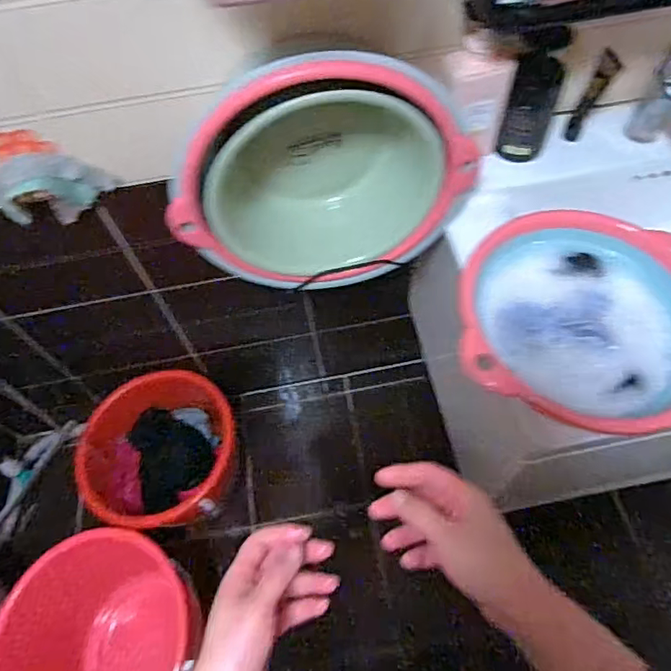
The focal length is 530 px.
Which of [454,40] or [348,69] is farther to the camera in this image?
[454,40]

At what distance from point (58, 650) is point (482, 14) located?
1460 millimetres

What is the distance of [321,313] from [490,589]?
0.99 meters

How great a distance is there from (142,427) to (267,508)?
15.91 inches

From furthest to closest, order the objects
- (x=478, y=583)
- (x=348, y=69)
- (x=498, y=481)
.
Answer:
(x=498, y=481) > (x=348, y=69) > (x=478, y=583)

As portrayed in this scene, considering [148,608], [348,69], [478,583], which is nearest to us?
[478,583]

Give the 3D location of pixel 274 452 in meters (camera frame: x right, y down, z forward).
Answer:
(-0.168, 0.311, 1.540)

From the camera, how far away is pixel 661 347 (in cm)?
61.4

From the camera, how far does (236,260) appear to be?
0.76 meters

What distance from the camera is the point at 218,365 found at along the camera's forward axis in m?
1.42

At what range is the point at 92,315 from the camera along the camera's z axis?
1.31 metres

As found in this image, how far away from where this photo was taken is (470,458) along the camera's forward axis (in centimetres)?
117.8

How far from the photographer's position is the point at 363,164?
78.3 centimetres

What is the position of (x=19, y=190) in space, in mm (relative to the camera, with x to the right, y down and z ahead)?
(-454, -210, 733)

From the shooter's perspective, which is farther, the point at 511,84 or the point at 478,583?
the point at 511,84

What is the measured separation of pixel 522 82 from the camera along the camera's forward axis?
2.332 feet

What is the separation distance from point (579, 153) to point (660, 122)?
11.9 centimetres

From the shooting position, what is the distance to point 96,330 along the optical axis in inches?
52.45

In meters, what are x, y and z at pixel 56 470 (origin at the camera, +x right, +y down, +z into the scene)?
(-0.804, 0.375, 1.605)

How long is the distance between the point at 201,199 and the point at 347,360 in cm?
85.4

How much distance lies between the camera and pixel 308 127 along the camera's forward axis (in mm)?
743

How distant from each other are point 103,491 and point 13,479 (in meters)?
0.36

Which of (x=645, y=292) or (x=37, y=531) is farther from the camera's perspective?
(x=37, y=531)
